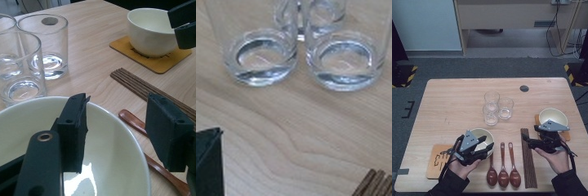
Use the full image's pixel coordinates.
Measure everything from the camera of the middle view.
* **distance from camera to the point at (x=279, y=74):** 291 mm
* **distance from camera to the point at (x=338, y=174):** 227 mm
* **distance from camera to the point at (x=274, y=98):** 282 mm
* **distance from camera to the point at (x=332, y=109):** 269 mm
* **distance from camera to the point at (x=306, y=166):** 233 mm
* **distance from camera to the point at (x=290, y=90):** 288 mm
* **the point at (x=354, y=40) z distance from camera:** 247 mm
